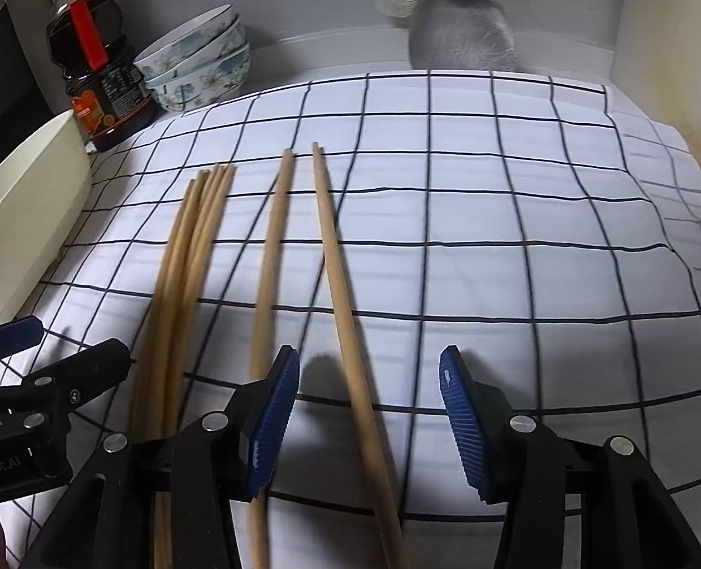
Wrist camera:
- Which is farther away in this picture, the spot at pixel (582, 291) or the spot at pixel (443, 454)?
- The spot at pixel (582, 291).
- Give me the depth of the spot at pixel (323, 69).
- Around 33.0 cm.
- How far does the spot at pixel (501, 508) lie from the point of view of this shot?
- Around 9.1 cm.
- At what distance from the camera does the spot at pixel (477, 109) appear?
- Around 20.9 cm.
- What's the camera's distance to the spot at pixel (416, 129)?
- Around 21.4 cm.
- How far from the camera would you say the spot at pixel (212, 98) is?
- Around 28.3 cm.
